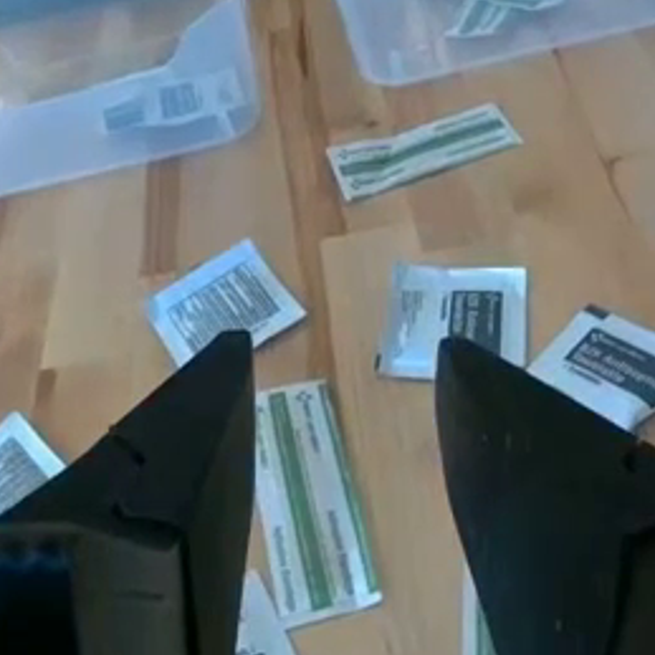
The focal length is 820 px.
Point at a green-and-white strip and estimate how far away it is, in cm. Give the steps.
Pixel: (317, 547)
Endpoints: (279, 388), (332, 614)
Span in pixels = sqrt((332 - 279)**2 + (614 - 388)**2) = 232 px
Physical span ~ 8.6 cm
Distance from the camera = focal length * physical span / span in pixels = 820 * 8.6 / 232 = 30.4 cm
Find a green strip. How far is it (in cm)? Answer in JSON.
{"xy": [297, 484], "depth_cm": 29.6}
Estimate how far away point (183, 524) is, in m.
0.062
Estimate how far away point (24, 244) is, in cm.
42.4
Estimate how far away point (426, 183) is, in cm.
38.6
